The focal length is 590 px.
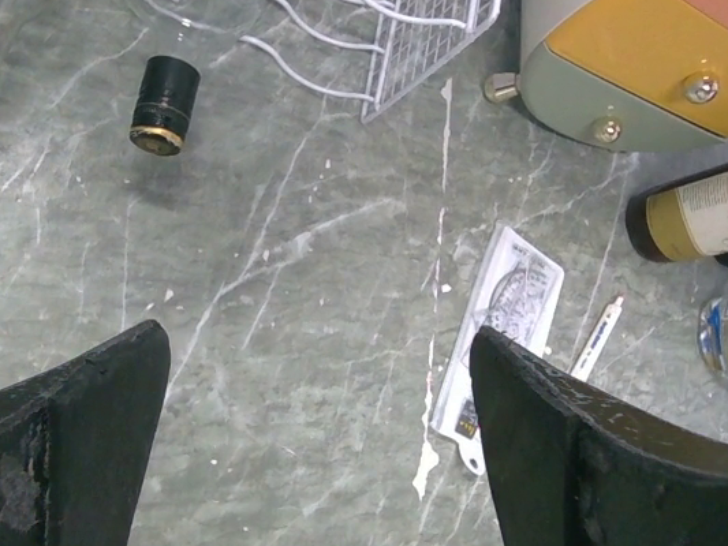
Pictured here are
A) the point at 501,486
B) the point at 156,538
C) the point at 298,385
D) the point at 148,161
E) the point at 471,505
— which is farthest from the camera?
the point at 471,505

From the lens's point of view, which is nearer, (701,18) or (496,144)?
(701,18)

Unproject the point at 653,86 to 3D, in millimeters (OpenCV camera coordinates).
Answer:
(212, -137, 435)

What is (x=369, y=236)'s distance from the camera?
42.3 centimetres

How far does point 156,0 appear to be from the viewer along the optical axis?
1.209ft

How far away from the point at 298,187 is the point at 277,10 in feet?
0.428

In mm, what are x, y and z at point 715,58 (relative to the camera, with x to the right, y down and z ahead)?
(236, -145, 400)

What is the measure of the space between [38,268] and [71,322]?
0.035 metres

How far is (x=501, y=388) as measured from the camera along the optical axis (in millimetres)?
119

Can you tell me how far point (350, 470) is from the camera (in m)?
0.388

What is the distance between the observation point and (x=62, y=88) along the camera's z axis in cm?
33.3

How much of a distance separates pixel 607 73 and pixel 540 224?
0.449 ft

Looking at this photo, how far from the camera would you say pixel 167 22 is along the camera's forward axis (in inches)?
14.61

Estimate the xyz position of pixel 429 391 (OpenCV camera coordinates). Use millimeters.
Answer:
(47, 85, 429)

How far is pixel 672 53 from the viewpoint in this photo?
399 millimetres

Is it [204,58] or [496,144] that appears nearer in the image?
[204,58]

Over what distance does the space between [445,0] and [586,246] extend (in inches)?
10.84

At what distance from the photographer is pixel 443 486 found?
422mm

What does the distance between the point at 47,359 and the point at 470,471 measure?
0.968 feet

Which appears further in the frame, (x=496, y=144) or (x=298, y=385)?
(x=496, y=144)

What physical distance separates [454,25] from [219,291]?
0.208m

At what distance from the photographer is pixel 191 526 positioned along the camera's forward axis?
0.333 m

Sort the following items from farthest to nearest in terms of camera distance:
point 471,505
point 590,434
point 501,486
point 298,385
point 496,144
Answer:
point 496,144
point 471,505
point 298,385
point 501,486
point 590,434
